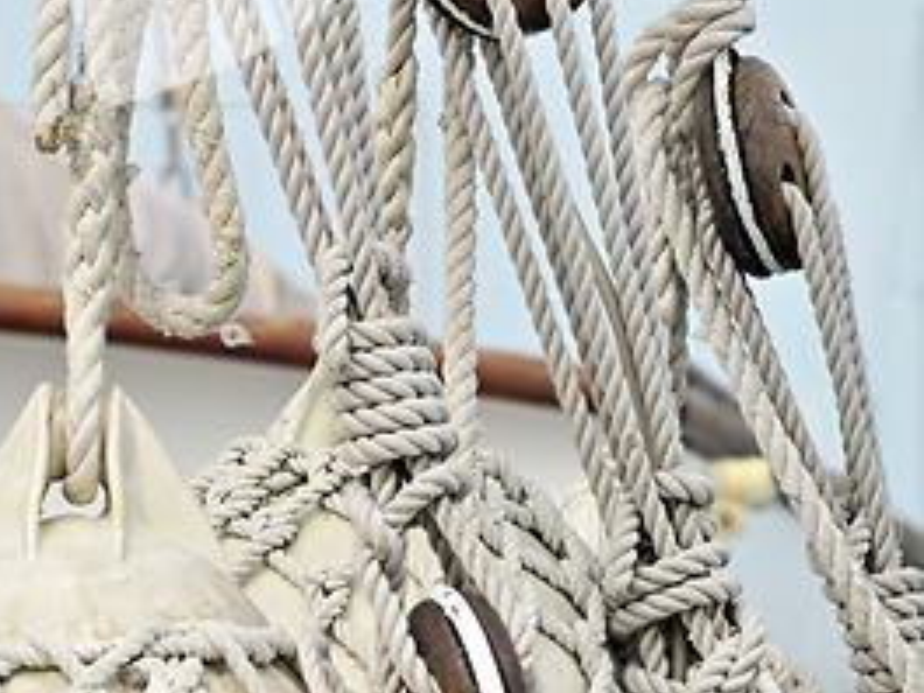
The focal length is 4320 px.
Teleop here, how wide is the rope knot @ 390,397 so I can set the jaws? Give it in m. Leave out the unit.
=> 0.10
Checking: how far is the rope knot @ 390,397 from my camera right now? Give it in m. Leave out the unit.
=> 3.05
